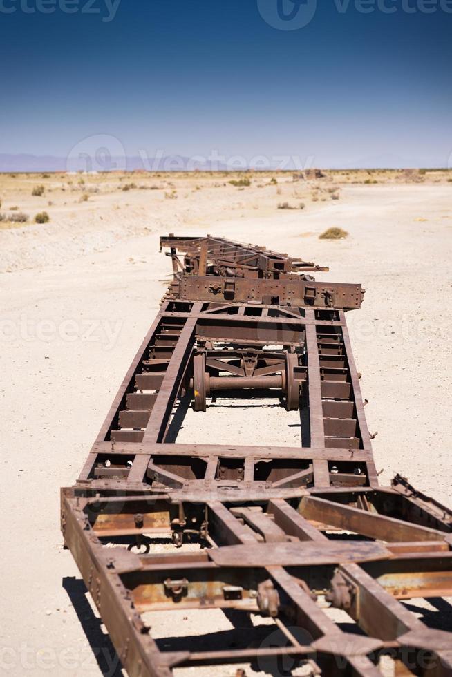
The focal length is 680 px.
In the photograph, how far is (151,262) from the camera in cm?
2192

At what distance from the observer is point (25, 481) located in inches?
267

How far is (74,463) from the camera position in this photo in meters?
7.27

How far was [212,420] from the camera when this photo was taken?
8.64 meters

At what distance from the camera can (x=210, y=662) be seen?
3.20 metres

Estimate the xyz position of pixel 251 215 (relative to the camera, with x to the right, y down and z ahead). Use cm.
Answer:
(145, -706, 3912)

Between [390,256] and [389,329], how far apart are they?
938cm

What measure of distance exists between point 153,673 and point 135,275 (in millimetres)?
16717

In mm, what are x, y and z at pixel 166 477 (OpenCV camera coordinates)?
(-473, 1109, 5438)

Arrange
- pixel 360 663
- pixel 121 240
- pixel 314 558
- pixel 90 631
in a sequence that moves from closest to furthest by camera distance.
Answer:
pixel 360 663 → pixel 314 558 → pixel 90 631 → pixel 121 240

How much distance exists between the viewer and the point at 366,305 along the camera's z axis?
1492 cm

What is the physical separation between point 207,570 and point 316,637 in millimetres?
774

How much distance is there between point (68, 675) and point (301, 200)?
4816 centimetres

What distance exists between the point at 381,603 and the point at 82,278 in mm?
16133

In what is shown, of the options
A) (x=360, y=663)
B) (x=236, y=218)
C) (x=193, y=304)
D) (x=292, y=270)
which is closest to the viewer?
(x=360, y=663)

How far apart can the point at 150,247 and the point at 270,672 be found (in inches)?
884

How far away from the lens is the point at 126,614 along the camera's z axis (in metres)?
3.29

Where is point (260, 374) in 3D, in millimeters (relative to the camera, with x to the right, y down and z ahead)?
(469, 498, 9320)

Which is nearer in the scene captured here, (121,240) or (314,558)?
(314,558)

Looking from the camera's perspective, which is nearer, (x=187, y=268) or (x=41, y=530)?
(x=41, y=530)

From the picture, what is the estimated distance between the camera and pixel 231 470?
233 inches

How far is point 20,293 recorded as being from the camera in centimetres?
1638

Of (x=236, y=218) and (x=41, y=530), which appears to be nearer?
(x=41, y=530)
